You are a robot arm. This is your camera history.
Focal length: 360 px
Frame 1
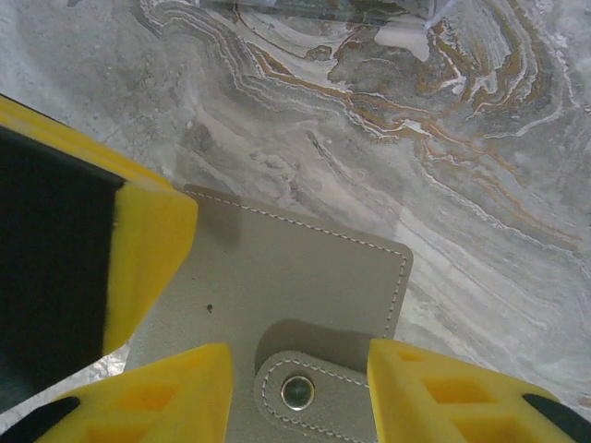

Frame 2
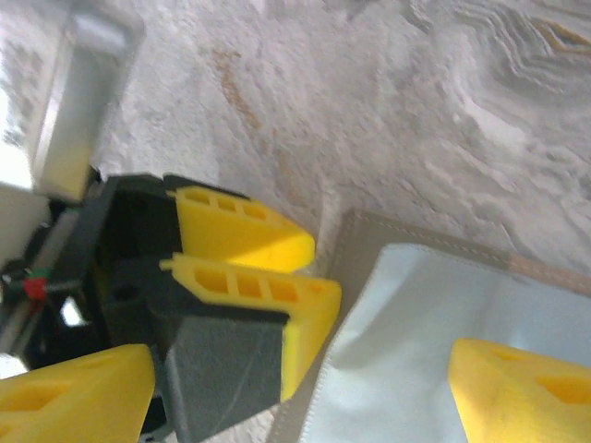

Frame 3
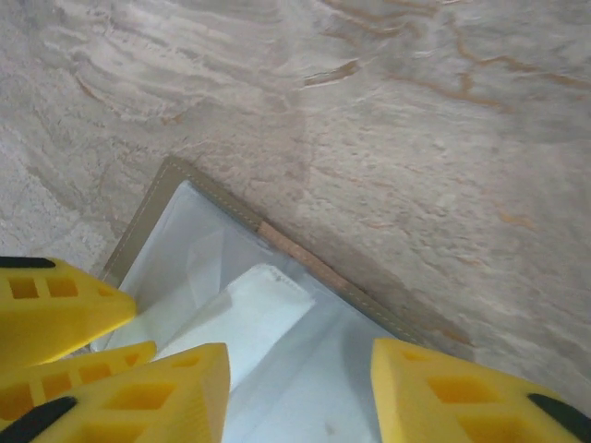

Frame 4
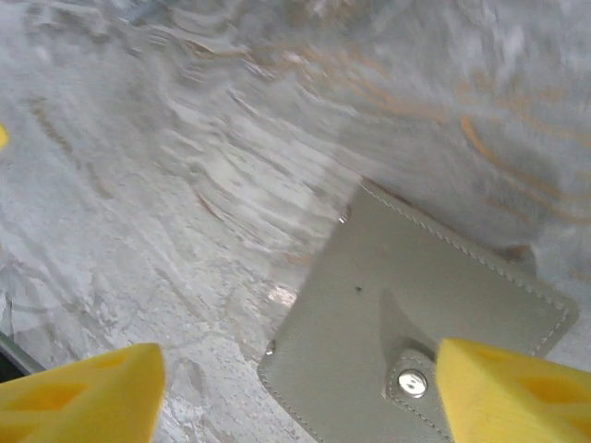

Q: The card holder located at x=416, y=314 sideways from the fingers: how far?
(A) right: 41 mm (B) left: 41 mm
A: A
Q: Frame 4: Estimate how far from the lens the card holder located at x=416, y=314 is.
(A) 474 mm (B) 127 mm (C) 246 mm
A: B
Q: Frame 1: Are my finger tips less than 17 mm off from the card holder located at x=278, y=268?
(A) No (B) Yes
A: A
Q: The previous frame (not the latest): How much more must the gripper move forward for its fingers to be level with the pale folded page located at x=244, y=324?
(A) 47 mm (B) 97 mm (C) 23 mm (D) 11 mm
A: A
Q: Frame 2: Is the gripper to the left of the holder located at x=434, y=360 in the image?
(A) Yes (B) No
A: A
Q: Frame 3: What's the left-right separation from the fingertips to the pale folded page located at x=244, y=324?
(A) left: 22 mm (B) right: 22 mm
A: A
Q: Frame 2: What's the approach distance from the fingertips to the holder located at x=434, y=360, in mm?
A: 17 mm.
